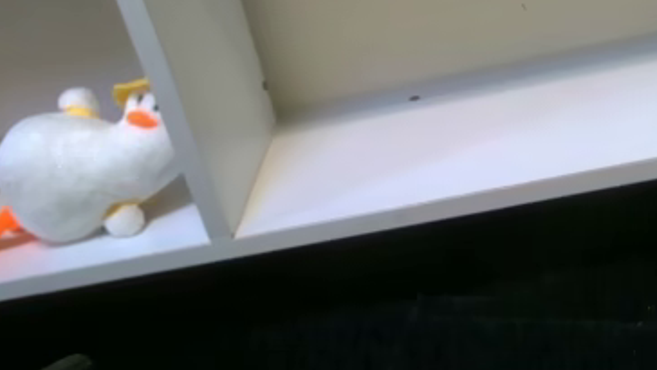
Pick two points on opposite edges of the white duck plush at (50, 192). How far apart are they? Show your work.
Physical size ≈ 7.5 cm
Edges: (37, 116), (60, 242)
Apparent size = sqrt((60 - 37)^2 + (242 - 116)^2) = 128 px
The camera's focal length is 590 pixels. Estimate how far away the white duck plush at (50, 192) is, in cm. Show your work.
Depth = focal length * physical size / apparent size = 590 * 7.5 / 128 = 34.6 cm
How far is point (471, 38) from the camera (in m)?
0.467
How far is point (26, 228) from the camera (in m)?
0.355
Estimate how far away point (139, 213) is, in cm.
35.2
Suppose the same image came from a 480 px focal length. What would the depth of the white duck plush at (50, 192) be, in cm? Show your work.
Depth = focal length * physical size / apparent size = 480 * 7.5 / 128 = 28.1 cm
